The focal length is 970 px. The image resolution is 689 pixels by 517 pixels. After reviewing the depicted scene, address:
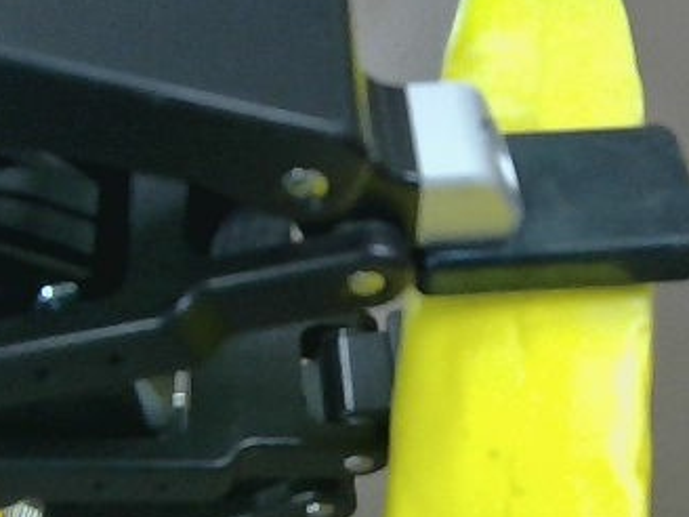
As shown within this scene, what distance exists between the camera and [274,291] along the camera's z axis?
0.131 m

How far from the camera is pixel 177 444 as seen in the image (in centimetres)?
17.1

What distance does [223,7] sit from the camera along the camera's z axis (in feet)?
0.379

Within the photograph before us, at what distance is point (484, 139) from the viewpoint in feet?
0.414

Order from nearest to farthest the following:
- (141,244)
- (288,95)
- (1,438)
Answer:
1. (288,95)
2. (141,244)
3. (1,438)

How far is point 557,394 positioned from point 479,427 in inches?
0.44

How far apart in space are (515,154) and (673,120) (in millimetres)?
303

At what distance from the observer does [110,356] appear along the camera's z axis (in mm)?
136

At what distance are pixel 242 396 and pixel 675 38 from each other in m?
0.323

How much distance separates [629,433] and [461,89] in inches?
2.01

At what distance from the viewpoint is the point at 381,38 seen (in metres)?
0.602

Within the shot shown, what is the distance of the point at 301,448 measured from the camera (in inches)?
6.79

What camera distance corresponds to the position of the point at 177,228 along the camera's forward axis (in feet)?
0.443

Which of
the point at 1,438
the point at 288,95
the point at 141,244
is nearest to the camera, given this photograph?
the point at 288,95

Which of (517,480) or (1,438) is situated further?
(1,438)

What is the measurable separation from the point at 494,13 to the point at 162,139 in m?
0.065

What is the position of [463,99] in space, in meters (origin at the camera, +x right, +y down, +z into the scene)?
(0.016, -0.021, 0.130)

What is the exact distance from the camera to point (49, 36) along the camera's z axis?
4.15 inches

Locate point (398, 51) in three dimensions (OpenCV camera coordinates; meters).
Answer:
(0.032, -0.124, 0.586)

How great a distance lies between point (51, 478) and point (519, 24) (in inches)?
4.28

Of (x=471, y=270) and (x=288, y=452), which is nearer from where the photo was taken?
(x=471, y=270)

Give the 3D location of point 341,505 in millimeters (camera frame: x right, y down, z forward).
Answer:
(-1, 48, 187)

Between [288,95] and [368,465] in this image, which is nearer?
[288,95]
